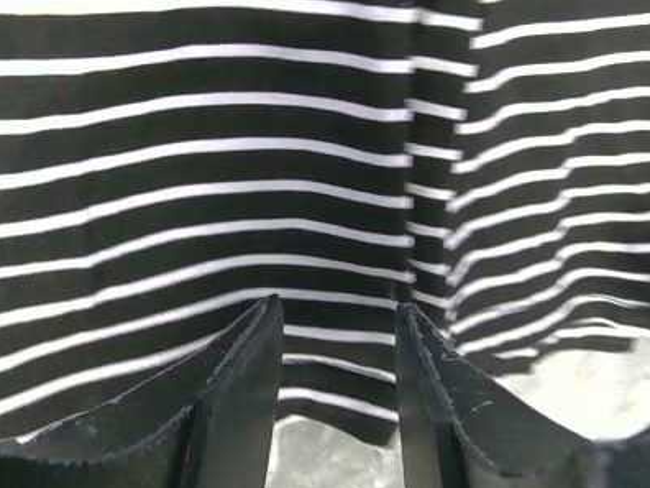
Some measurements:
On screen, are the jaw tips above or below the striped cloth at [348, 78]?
below
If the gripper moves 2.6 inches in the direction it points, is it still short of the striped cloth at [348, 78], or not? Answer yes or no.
no
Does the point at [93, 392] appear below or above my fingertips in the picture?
below
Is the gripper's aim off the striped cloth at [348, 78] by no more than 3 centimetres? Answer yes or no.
no
